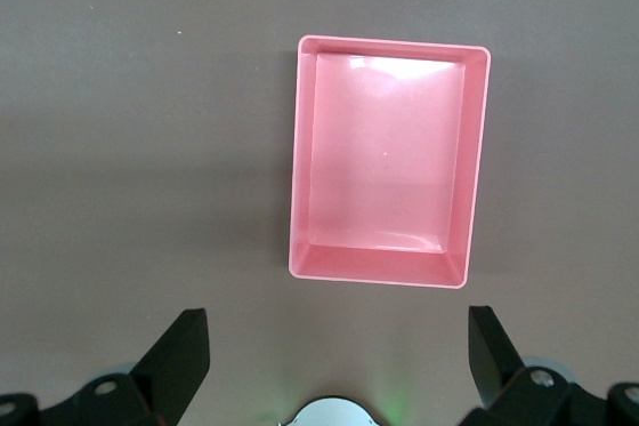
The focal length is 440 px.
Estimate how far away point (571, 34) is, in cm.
63.4
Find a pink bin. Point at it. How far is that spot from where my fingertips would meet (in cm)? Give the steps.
Where the fingertips would meet: at (338, 314), depth ≈ 16.4 cm
Pink bin: at (389, 126), depth ≈ 66.5 cm
Forward = object depth - fingertip depth = 66.5 - 16.4 = 50.1 cm
Right of the fingertips ≈ 4.3 cm
Down from the fingertips ≈ -10.1 cm
Straight-line distance = √(forward² + right² + down²) = √(50.1² + 4.3² + (-10.1)²) = 51.3 cm
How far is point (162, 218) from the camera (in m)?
0.698
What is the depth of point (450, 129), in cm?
66.3
